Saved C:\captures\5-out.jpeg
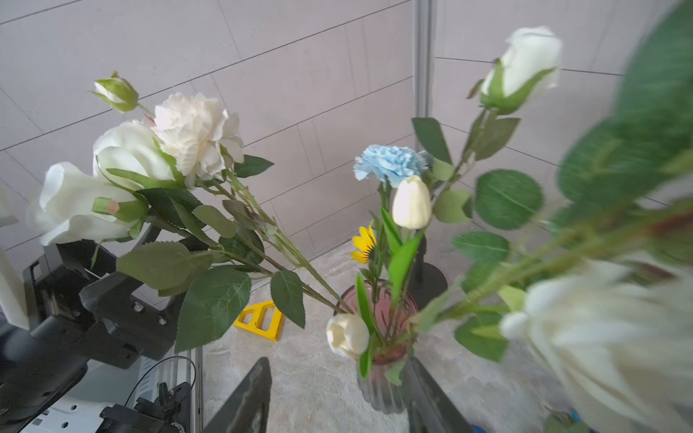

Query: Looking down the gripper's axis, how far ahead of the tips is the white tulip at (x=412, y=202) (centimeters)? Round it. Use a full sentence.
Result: The approach-axis offset between the TCP and the white tulip at (x=412, y=202) is 13 centimetres.
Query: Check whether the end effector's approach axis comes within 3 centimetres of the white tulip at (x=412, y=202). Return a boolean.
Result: False
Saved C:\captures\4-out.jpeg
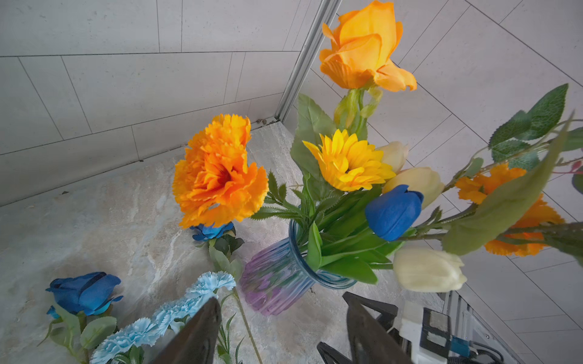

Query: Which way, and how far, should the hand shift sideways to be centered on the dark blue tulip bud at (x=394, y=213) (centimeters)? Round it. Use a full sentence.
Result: The left/right gap between the gripper fingers and the dark blue tulip bud at (x=394, y=213) measures 8 centimetres to the right.
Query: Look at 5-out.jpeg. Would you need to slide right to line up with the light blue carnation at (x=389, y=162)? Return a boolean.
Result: True
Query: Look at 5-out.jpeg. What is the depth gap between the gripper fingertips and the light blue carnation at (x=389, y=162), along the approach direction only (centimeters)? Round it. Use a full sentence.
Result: Only counting the approach direction, the light blue carnation at (x=389, y=162) is forward of the fingertip plane by 16 centimetres.
